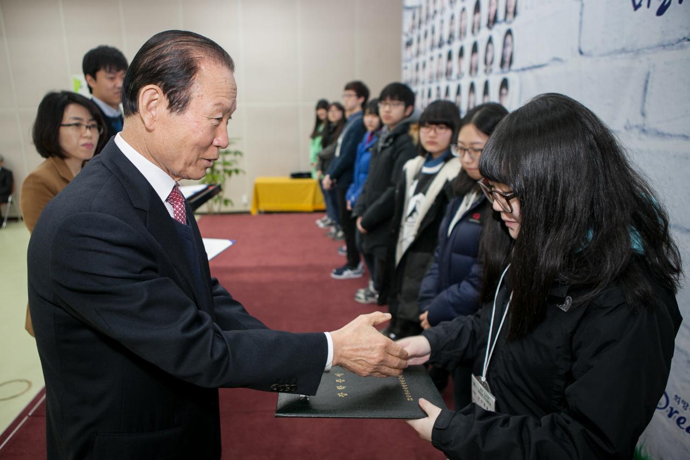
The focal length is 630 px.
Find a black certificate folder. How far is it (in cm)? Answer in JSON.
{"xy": [364, 396], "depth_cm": 127.3}
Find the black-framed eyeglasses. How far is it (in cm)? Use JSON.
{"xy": [83, 127], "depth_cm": 204.8}
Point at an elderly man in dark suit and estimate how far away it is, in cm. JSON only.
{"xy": [159, 282], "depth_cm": 104.3}
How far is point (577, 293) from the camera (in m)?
1.090
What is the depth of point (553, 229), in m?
1.071
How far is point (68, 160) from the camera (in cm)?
205.7
